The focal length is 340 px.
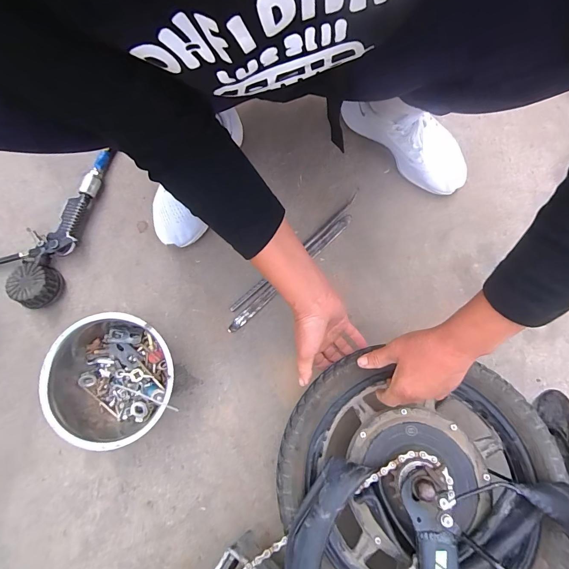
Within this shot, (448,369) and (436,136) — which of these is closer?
(448,369)

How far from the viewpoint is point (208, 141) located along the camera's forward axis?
1.189ft

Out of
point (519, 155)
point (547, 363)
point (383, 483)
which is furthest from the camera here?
point (519, 155)

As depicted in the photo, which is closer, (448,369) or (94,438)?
(448,369)

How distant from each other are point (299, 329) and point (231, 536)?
35.3 cm

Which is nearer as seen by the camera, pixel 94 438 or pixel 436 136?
pixel 94 438

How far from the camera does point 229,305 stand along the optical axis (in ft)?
1.901

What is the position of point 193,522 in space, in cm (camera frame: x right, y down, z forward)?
(-13.7, 36.3, 51.9)

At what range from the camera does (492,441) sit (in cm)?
42.1

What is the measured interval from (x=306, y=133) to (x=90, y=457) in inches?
26.11

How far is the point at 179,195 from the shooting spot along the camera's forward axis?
1.235 feet

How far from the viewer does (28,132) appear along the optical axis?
28.4 cm

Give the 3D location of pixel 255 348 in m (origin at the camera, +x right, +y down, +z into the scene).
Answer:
(-0.047, 0.110, 0.574)

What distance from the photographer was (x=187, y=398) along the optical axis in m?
0.550

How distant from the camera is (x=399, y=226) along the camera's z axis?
599 mm

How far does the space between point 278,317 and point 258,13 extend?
0.442 m

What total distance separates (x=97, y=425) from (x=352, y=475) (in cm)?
37.8

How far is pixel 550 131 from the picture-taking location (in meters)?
0.610

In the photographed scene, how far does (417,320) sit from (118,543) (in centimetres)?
57.8

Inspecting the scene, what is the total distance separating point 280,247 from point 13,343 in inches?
19.74

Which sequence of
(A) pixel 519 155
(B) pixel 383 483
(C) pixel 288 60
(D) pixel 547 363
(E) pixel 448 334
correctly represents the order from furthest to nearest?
(A) pixel 519 155, (D) pixel 547 363, (B) pixel 383 483, (E) pixel 448 334, (C) pixel 288 60

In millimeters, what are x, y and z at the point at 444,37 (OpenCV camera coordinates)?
(149, -228, 305)

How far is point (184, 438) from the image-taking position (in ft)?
1.768
